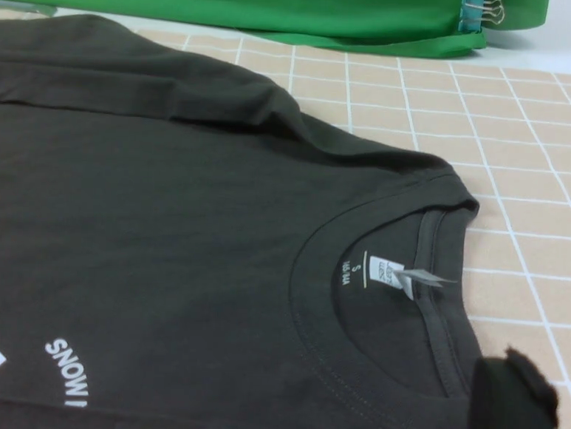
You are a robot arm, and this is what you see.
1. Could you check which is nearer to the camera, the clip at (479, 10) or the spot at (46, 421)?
The spot at (46, 421).
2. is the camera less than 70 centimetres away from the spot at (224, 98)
Yes.
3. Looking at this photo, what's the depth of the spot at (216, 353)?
30.3 centimetres.
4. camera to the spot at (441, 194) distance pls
41.9 centimetres.
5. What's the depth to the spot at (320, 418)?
27.8 centimetres.
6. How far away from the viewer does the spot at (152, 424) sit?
26.9 centimetres.
